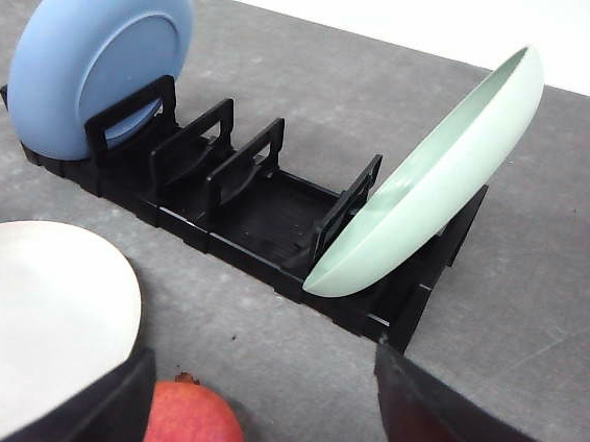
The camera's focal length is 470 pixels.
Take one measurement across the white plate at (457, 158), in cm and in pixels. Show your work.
Actual span ≈ 16.1 cm
Edges: (326, 296), (541, 69)
Span in the image = √((541 − 326)² + (296 − 69)²) = 313 px
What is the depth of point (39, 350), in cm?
32.8
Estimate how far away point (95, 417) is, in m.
0.088
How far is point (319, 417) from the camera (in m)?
0.302
